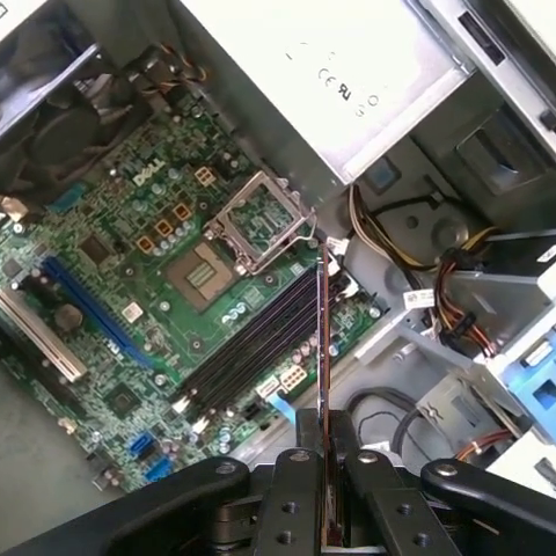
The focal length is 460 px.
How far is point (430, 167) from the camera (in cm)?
36.3
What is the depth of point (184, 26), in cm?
23.1
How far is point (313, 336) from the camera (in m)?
0.346
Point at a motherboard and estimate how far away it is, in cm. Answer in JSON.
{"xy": [147, 306], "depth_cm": 34.9}
